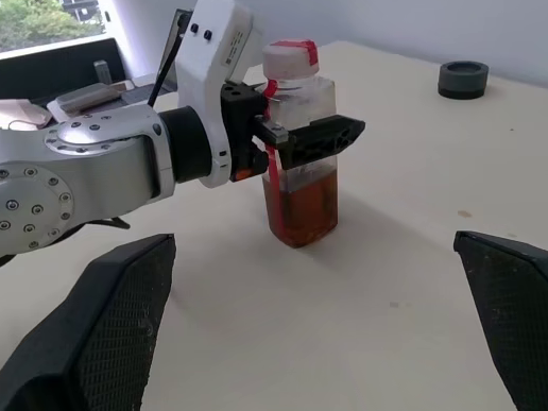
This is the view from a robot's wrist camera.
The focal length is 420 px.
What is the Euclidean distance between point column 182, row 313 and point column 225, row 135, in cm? 13.3 cm.
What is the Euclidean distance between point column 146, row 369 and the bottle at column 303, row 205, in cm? 26.1 cm.
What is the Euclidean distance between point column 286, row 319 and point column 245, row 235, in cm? 10.4 cm.
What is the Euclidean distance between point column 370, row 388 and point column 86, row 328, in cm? 22.0 cm.
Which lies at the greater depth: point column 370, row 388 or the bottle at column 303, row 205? The bottle at column 303, row 205.
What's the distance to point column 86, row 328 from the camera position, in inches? 2.4 in.
